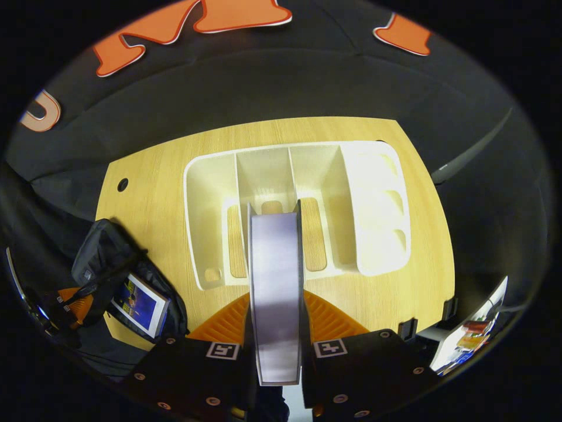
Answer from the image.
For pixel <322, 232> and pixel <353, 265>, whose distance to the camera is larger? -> Farther: pixel <322, 232>
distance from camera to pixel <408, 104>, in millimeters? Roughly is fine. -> That's 360 millimetres.
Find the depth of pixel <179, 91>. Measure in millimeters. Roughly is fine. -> 292 millimetres.
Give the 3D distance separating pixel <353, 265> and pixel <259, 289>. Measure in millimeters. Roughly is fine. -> Around 193 millimetres, point to point.
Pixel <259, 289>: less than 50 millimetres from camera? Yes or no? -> No
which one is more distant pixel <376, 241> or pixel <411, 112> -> pixel <411, 112>
